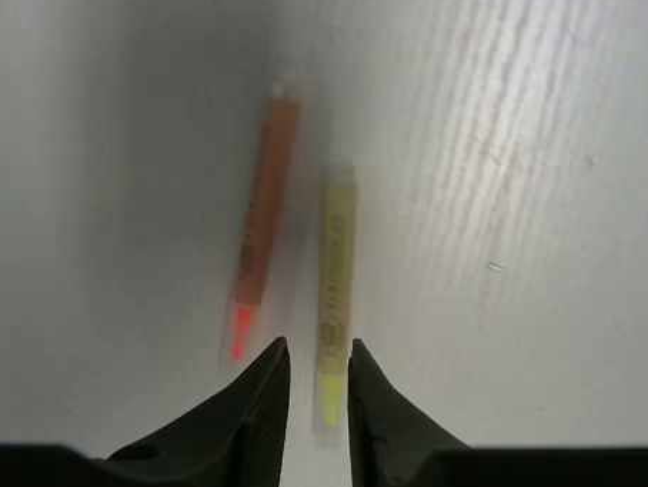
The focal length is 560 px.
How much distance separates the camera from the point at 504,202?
19.6cm

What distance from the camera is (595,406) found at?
0.732ft

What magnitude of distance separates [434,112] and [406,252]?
5.0 cm

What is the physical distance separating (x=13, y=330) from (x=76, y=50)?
117mm

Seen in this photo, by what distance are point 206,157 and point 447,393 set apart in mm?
133

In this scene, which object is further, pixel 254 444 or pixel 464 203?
pixel 464 203

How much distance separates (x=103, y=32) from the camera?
186mm

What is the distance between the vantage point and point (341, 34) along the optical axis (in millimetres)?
181

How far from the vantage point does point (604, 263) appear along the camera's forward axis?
7.91 inches

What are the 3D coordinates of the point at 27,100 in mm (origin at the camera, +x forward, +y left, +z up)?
(196, 101, 48)

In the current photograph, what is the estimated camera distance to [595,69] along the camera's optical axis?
17.8cm

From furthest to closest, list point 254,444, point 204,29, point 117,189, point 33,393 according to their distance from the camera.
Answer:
point 33,393
point 117,189
point 204,29
point 254,444

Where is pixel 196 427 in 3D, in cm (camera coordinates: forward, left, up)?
(8.6, 2.0, -2.9)

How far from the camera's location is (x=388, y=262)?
20.7 cm

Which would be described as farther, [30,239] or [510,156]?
[30,239]

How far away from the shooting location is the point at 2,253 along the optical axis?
21.8 cm

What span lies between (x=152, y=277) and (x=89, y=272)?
2.5cm

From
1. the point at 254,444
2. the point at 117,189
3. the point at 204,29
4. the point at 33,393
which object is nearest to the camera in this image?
the point at 254,444

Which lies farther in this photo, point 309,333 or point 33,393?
point 33,393

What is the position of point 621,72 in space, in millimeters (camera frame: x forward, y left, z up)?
(178, -95, 54)

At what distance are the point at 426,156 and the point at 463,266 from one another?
0.143ft

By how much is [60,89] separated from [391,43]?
0.365 ft

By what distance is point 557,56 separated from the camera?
0.18 metres
